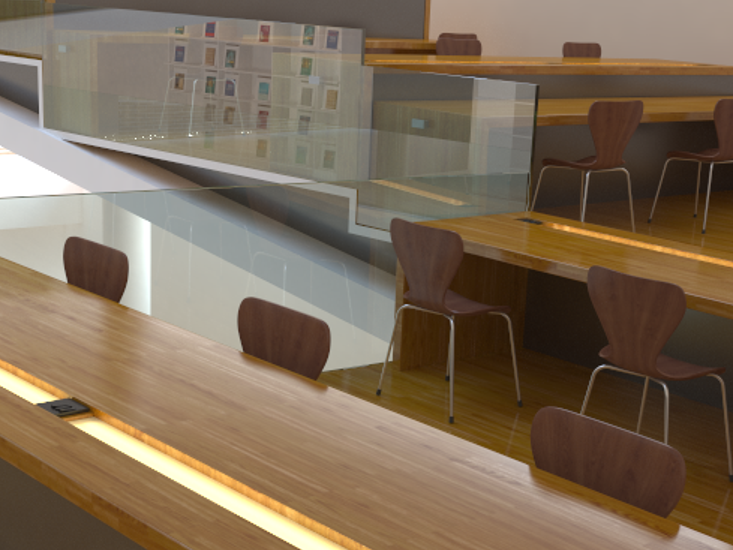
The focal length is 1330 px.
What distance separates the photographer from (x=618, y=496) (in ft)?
8.39

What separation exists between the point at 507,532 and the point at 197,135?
5467 mm

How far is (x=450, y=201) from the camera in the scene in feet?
18.2

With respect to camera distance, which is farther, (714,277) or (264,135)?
(264,135)

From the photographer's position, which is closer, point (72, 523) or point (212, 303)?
point (72, 523)

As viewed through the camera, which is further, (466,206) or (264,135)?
(264,135)

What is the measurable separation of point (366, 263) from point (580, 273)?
1.07 metres

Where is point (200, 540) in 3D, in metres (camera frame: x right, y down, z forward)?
(-0.27, 0.44, 2.19)

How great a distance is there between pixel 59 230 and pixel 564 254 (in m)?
1.78

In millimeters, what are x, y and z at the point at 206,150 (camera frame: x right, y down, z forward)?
(-876, -679, 7426)

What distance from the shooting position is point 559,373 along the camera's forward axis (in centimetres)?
548

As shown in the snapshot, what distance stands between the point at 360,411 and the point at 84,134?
18.8ft

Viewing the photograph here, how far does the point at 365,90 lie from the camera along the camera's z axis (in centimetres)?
648

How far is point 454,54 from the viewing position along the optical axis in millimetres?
8393

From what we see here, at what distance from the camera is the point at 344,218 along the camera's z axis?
17.3 feet

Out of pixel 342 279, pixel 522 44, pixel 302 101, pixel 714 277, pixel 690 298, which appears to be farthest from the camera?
pixel 522 44

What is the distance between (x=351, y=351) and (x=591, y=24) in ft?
18.2

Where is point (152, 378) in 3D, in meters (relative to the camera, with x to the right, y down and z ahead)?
(-0.49, 0.24, 3.09)

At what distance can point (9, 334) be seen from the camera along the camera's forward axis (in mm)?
3422

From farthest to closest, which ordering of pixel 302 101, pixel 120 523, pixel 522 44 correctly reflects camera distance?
pixel 522 44 > pixel 302 101 > pixel 120 523

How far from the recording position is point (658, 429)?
4798 millimetres

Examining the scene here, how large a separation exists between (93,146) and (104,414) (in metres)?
5.82

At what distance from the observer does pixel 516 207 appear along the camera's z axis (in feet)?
19.0
